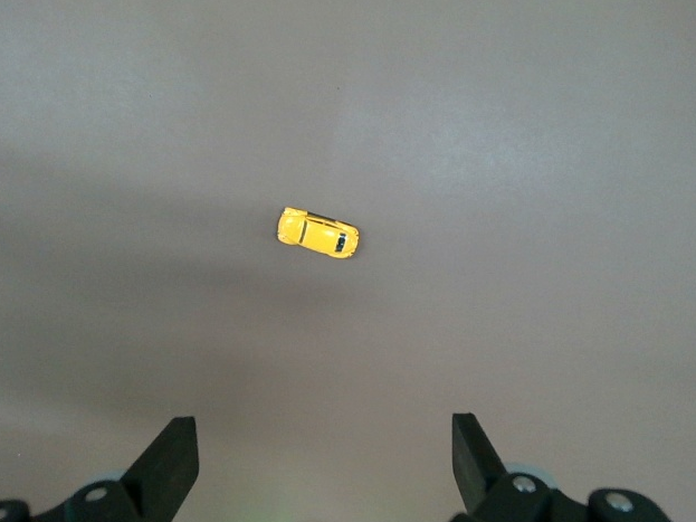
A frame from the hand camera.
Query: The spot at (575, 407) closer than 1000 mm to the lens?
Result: yes
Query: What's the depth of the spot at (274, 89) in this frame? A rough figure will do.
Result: The depth of the spot at (274, 89) is 554 mm.
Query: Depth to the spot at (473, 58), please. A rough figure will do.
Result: Along the camera's viewing axis, the spot at (473, 58) is 524 mm out.
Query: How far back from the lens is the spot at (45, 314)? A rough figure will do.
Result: Measured from the camera, the spot at (45, 314) is 645 mm away.
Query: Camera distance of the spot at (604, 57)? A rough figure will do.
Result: The spot at (604, 57) appears at a camera distance of 509 mm.
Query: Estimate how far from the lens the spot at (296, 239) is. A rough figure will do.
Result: Measured from the camera, the spot at (296, 239) is 547 mm away.
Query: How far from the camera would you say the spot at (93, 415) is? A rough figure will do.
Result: The camera sees the spot at (93, 415) at a depth of 671 mm.
